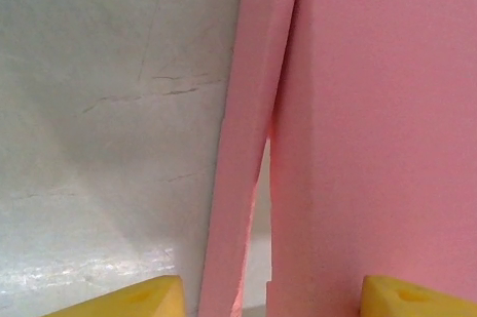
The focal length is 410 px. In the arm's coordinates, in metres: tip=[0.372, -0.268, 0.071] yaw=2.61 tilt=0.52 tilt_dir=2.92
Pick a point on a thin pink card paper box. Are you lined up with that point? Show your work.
Thin pink card paper box: at (432, 105)
Where the gripper would land: (226, 244)
Gap right in the image ≈ 0.054 m
Gap up in the image ≈ 0.038 m
Image right, in the arm's axes = (cos(yaw), sin(yaw)) = (cos(2.61), sin(2.61)) = (-0.862, 0.507)
Image up, in the arm's axes = (-sin(yaw), cos(yaw)) = (-0.507, -0.862)
Move = gap right × image right + gap up × image up = 0.054 × (-0.862, 0.507) + 0.038 × (-0.507, -0.862) = (-0.066, -0.005) m
New position = tip + move = (0.372, -0.268) + (-0.066, -0.005) = (0.306, -0.273) m
Length of the move = √((-0.066)² + (-0.005)²) = 0.066 m
Lined up (within 0.02 m)? 0.066 ≥ 0.02, so no
